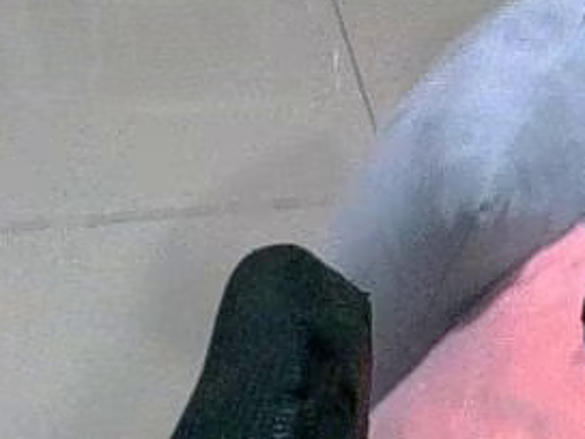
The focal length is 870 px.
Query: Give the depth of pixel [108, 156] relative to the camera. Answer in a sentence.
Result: Seen from the camera, pixel [108, 156] lies at a depth of 99.1 cm.
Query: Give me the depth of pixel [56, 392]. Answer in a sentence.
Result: Pixel [56, 392] lies at roughly 78.0 cm from the camera.
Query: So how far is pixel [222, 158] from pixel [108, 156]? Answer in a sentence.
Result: The distance from pixel [222, 158] to pixel [108, 156] is 12.3 cm.
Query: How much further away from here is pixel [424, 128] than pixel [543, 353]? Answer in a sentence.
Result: How much farther pixel [424, 128] is than pixel [543, 353] from the camera: 7.5 cm.
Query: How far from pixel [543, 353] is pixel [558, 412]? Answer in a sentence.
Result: The distance of pixel [558, 412] from pixel [543, 353] is about 3.0 cm.
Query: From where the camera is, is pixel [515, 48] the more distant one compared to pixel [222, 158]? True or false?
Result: false
